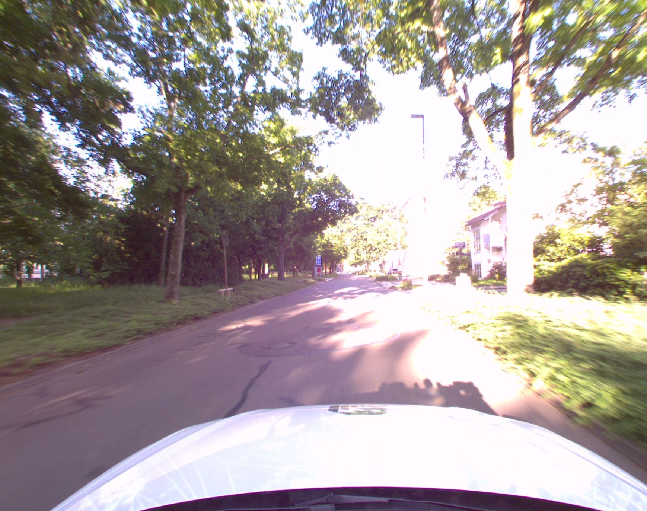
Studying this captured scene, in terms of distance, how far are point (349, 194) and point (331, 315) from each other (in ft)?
60.4

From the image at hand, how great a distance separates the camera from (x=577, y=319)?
464 cm

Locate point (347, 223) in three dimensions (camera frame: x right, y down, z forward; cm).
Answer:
(468, -585, 6803)

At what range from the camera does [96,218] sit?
20.6 meters

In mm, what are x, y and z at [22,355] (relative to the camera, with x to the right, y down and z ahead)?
(-4717, 1572, 6078)

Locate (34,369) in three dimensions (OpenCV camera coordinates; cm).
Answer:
(-456, 180, 610)

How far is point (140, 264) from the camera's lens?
2567 cm

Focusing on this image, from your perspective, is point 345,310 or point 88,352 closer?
point 88,352

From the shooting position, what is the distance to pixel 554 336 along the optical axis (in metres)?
4.32

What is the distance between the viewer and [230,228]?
3214 centimetres

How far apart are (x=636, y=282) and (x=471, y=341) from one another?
6.28 m

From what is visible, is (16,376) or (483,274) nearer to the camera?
(16,376)

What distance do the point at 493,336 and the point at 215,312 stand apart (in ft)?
33.0

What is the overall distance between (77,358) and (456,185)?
13163 millimetres

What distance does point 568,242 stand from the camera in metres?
12.5

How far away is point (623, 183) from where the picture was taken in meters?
13.3

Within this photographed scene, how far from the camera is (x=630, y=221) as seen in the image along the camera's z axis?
30.5 ft

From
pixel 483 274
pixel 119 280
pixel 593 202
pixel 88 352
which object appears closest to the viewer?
pixel 88 352

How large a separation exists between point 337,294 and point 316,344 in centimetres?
1452

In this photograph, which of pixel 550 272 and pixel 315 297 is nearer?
pixel 550 272

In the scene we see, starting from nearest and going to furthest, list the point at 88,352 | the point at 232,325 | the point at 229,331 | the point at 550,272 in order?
the point at 88,352, the point at 229,331, the point at 232,325, the point at 550,272

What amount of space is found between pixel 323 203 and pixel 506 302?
906 inches

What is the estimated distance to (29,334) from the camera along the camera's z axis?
7861 mm
